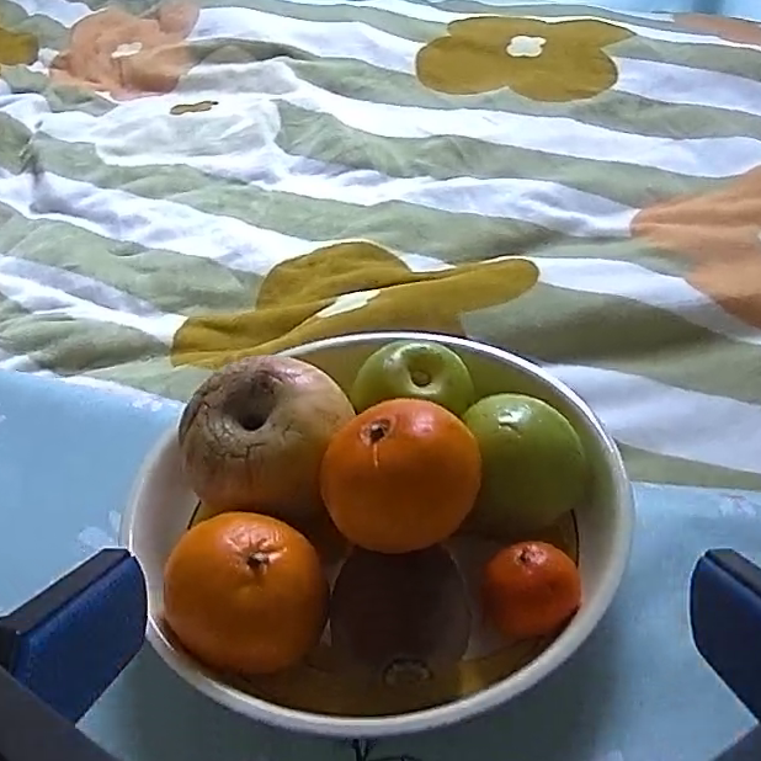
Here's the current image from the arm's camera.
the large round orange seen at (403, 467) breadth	56mm.
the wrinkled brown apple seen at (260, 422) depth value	350mm.
